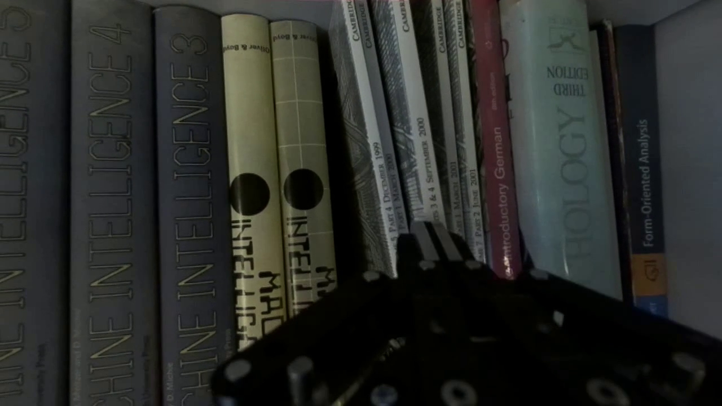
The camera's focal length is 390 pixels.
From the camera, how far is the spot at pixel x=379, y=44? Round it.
0.19 m
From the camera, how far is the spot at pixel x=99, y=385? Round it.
0.19 m
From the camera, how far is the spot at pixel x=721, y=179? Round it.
0.20 m
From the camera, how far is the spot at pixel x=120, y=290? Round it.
0.19 m
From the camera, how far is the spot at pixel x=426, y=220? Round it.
0.17 m
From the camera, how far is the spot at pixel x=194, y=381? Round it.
0.20 m
